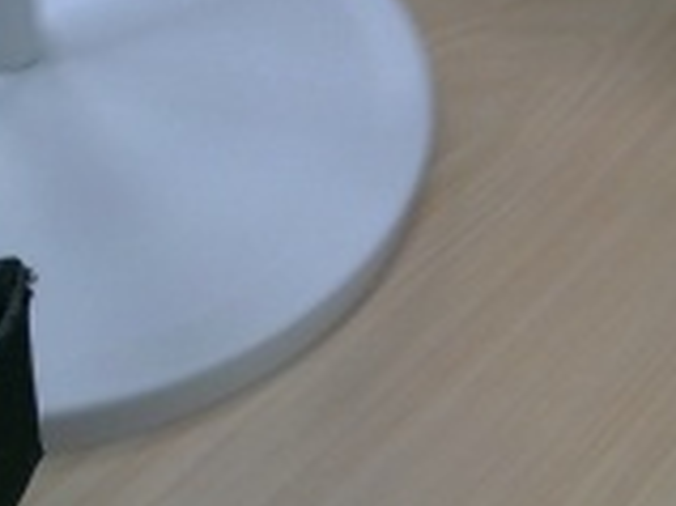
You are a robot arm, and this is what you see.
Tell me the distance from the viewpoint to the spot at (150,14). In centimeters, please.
Its depth is about 23.7 centimeters.
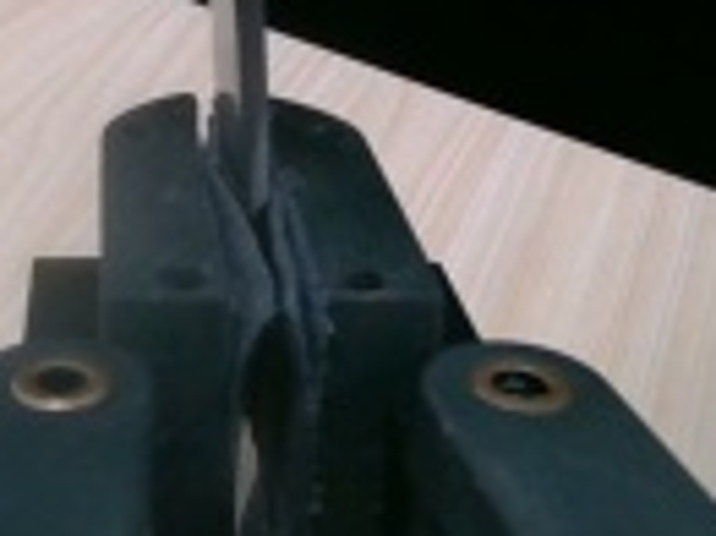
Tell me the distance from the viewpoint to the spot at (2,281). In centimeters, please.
Its depth is about 36.0 centimeters.
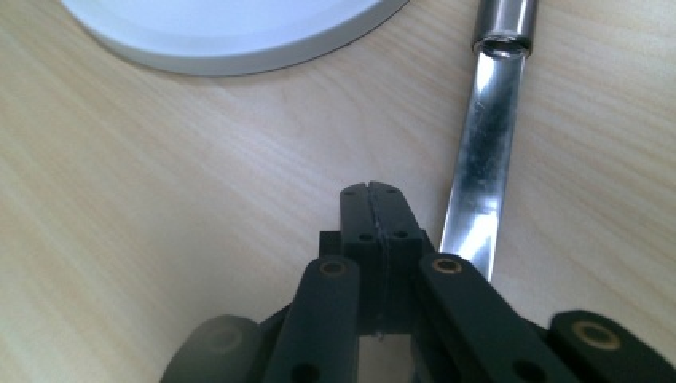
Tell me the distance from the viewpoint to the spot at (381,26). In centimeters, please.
Its depth is about 15.2 centimeters.
